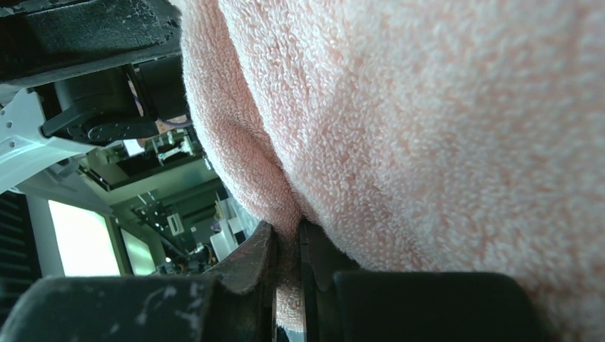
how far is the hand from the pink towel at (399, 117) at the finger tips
3.4 in
